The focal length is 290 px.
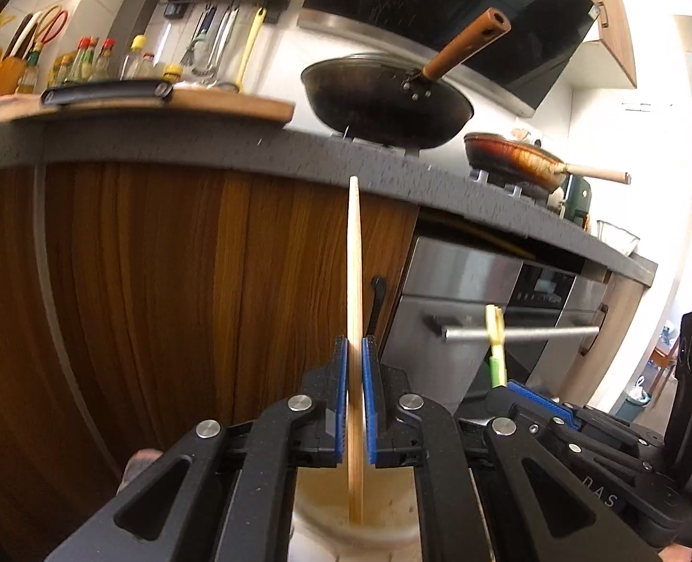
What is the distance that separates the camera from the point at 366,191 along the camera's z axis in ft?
0.89

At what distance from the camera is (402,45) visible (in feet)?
2.12

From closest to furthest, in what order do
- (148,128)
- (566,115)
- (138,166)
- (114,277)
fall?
(148,128), (138,166), (114,277), (566,115)

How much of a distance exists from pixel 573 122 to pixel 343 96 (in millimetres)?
1243

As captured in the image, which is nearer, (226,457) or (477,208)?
(226,457)

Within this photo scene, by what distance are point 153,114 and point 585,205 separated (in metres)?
1.30

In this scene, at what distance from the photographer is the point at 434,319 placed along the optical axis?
38.8 cm

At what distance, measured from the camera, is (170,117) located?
0.643ft

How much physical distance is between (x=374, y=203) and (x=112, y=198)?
288mm

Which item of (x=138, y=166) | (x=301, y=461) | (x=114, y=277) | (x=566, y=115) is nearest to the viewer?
(x=301, y=461)

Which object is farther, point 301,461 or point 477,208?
point 477,208

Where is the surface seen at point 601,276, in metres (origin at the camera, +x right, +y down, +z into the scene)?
(0.629, -0.006, 0.520)

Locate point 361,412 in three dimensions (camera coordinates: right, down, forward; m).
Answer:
(0.006, 0.054, 0.112)

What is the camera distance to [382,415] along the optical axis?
0.08 metres

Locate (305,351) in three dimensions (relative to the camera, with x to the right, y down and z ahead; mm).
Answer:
(-51, 88, 358)

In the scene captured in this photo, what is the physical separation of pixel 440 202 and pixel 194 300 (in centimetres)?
28.9

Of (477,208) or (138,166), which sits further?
(477,208)

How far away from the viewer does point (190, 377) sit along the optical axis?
33.3 centimetres

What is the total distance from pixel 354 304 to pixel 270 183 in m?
0.19

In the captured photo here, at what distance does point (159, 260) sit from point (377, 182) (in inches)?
9.51

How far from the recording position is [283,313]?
1.084ft

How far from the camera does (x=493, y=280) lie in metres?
0.39

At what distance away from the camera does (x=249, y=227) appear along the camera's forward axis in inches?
11.17
